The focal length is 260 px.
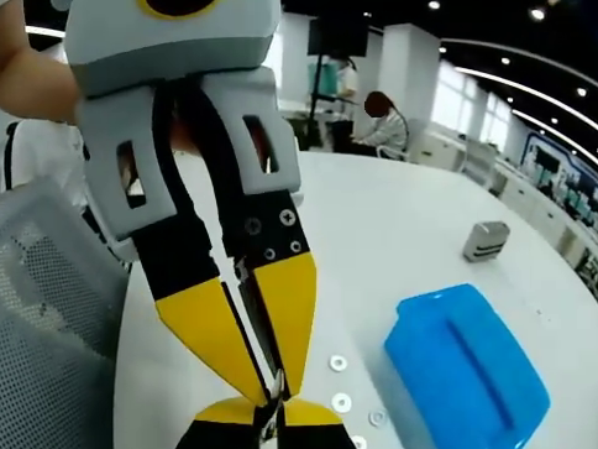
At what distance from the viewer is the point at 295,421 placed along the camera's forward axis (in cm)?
7.1

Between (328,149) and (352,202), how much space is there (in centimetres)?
205.5

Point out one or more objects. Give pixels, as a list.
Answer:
- tweezers (262, 343)

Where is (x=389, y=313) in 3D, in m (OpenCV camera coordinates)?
(0.099, 0.091, 0.256)

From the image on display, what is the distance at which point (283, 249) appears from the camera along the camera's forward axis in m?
0.09

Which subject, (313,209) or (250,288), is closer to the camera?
(250,288)

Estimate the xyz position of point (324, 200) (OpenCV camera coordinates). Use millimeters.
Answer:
(46, -43, 470)

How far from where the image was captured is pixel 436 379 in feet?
0.49

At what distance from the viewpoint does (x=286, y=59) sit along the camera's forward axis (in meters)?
3.82

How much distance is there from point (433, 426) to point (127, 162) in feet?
0.83

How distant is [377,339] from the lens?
0.23m

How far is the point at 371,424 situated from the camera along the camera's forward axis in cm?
15.0

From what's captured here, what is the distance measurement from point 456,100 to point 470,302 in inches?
224.89

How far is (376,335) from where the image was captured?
0.23 m

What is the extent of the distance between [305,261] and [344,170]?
1.967 ft

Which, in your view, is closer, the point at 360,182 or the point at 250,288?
the point at 250,288

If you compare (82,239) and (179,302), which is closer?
(179,302)

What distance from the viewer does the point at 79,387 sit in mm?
121
